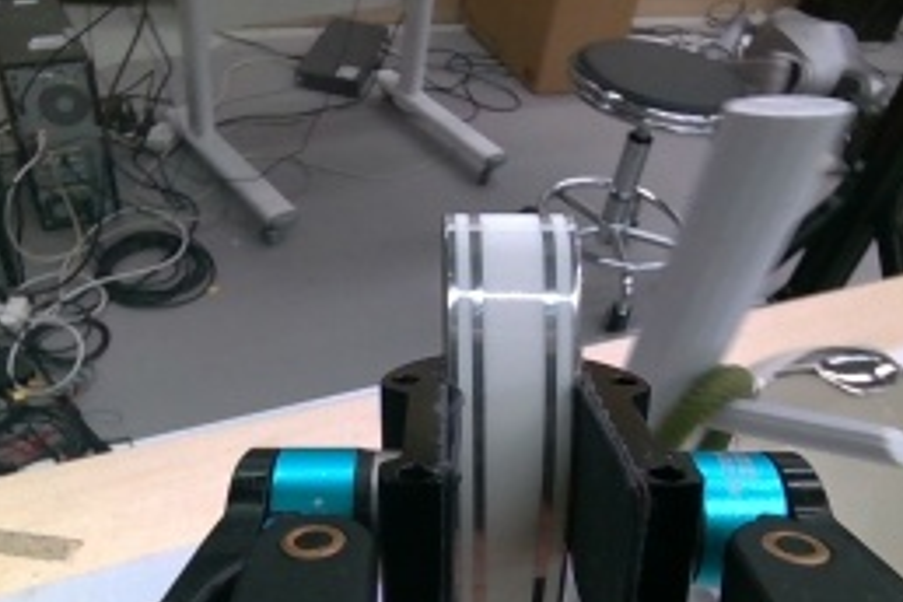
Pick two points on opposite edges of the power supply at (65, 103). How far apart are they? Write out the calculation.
True size ≈ 15.4 cm
Opposite edges: (13, 119), (96, 94)
Size in pixels = √((96 − 13)² + (119 − 94)²) = 87 px
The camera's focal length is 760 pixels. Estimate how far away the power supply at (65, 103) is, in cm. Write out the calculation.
Distance from the camera = focal length × true size / size in pixels = 760 × 15.4 / 87 = 134.5 cm
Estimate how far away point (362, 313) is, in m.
1.488
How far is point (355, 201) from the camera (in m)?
1.763
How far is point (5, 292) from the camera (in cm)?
136.0
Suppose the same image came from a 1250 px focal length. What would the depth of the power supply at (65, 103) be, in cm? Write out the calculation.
Distance from the camera = focal length × true size / size in pixels = 1250 × 15.4 / 87 = 221.3 cm
